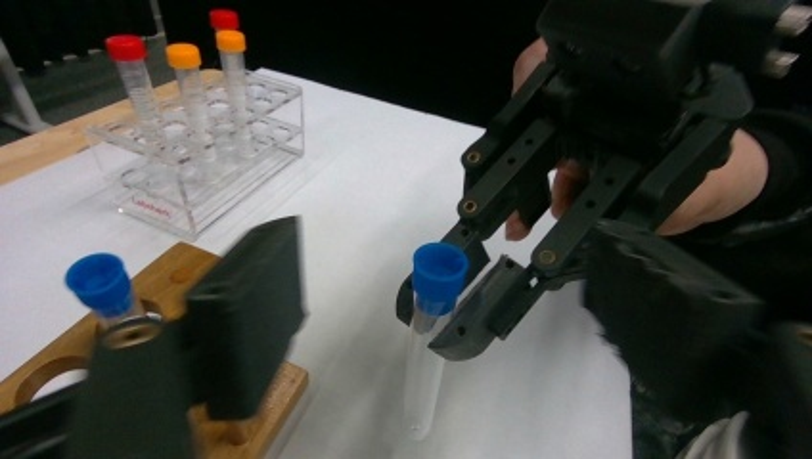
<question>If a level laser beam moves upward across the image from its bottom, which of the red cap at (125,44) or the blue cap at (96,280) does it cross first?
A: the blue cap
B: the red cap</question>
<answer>A</answer>
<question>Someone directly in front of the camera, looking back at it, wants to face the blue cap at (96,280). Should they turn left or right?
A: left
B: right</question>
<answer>B</answer>
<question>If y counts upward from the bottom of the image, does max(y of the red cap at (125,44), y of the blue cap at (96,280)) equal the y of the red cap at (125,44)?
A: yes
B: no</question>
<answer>A</answer>
